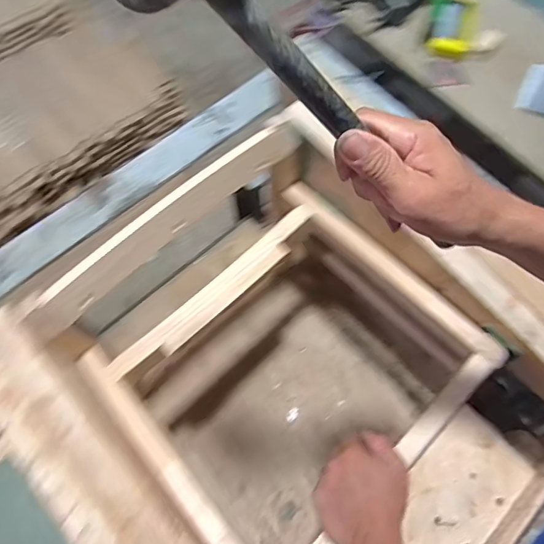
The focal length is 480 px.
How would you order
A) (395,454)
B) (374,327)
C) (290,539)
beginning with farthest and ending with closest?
(374,327), (290,539), (395,454)

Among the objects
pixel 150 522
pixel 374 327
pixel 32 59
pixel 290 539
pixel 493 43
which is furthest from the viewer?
pixel 32 59

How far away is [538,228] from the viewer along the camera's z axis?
12.67 inches

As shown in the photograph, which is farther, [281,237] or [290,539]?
[290,539]

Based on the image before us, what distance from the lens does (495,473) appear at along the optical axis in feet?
1.964

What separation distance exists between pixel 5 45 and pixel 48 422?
138.1 cm

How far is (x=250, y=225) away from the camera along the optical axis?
1.228 meters

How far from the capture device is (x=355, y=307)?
115.2 centimetres

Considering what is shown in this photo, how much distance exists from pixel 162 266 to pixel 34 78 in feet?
2.180

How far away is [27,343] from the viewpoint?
0.554m

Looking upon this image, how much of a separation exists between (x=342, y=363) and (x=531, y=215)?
0.781 m

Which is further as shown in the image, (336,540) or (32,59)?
(32,59)

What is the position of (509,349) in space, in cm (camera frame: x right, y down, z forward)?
(31.5, 10.1, 62.9)

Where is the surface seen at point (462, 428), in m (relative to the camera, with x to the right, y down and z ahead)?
(0.243, 0.199, 0.618)

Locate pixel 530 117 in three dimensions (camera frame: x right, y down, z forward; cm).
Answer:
(40.1, -24.0, 71.0)

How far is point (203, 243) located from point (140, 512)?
1.038 meters

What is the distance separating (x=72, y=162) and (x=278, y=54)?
3.903ft

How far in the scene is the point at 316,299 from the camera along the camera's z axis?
1.157m

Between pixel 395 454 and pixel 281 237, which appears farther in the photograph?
pixel 281 237

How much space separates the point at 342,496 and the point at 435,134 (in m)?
0.428

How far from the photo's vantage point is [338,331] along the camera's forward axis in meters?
1.103

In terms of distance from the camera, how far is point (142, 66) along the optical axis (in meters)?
1.470

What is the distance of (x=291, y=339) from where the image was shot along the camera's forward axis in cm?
112.8
